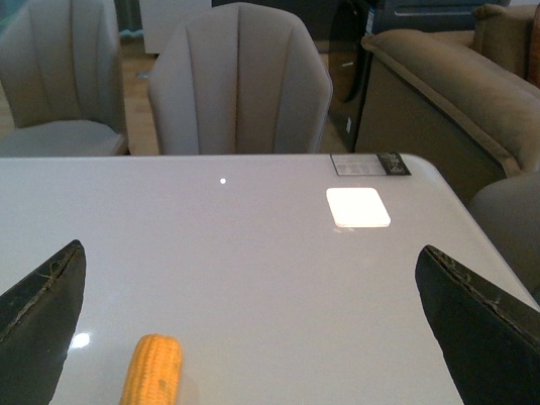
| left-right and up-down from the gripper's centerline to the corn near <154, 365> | left by 0.067 metres and down by 0.276 metres |
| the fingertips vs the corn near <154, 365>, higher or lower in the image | higher |
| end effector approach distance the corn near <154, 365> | 0.154 metres |
